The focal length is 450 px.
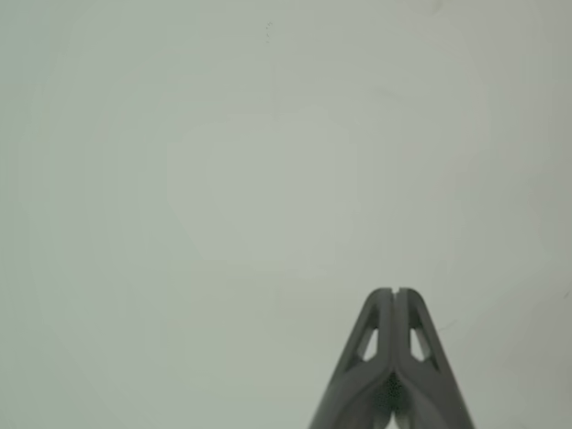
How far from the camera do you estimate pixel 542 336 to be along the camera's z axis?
1.953 feet

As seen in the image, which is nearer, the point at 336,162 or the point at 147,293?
the point at 336,162

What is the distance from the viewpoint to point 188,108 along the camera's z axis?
0.553 m

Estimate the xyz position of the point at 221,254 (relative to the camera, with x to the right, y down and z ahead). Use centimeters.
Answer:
(-8.4, 5.3, 62.0)

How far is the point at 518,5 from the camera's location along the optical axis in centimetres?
45.1

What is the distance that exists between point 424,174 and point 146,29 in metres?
0.332

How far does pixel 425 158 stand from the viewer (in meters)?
0.527

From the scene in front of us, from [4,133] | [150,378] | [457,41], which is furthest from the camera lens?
[150,378]

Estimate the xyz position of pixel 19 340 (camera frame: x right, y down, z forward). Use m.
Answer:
(-0.380, 0.185, 0.724)

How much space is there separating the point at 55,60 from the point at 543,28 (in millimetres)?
518

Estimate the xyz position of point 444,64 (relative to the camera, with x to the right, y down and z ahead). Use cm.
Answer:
(16.9, -16.5, 48.6)

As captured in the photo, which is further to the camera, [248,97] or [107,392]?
[107,392]

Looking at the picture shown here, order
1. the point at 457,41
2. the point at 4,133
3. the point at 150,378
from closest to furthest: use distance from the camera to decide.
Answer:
the point at 457,41 < the point at 4,133 < the point at 150,378

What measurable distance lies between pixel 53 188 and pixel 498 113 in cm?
53.4

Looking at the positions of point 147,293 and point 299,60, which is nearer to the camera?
point 299,60

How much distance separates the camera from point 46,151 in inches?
23.62

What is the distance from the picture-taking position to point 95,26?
0.536 m

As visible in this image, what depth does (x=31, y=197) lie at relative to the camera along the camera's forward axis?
62.7 centimetres

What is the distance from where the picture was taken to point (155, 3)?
51.8cm

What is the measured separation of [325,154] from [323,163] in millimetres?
11

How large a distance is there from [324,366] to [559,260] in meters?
0.379

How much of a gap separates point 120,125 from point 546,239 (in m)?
0.536

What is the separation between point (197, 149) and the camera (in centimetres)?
57.0
